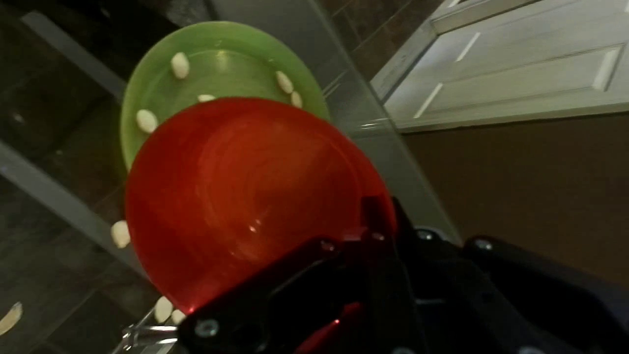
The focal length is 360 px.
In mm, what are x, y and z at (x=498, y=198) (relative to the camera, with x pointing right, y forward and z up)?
(353, 698, -39)

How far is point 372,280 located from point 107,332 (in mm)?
256

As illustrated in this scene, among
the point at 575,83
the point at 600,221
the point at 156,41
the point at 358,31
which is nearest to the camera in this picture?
the point at 156,41

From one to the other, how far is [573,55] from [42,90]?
1.171 meters

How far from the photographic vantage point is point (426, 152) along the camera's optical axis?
92.6 centimetres

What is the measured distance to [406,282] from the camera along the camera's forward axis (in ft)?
0.312

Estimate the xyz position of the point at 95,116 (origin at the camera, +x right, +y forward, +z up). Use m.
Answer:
(-0.159, 0.260, 0.045)

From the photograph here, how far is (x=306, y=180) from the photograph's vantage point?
0.180 meters

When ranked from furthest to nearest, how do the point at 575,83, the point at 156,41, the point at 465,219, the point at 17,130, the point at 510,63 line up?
the point at 510,63, the point at 575,83, the point at 465,219, the point at 156,41, the point at 17,130

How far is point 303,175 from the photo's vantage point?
0.179 m

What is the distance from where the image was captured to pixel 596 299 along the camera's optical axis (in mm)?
94

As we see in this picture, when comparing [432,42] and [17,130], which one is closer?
[17,130]

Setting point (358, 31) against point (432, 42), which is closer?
point (358, 31)

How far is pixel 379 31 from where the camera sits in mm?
1570

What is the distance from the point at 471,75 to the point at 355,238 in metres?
1.254

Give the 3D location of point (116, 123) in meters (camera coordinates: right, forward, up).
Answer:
(-0.148, 0.267, 0.041)

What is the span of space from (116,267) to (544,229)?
0.627 m

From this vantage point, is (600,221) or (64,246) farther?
(600,221)

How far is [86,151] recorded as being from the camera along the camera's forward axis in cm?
25.7

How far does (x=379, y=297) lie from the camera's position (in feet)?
0.293

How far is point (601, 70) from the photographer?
85.3cm

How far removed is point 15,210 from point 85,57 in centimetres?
11.3
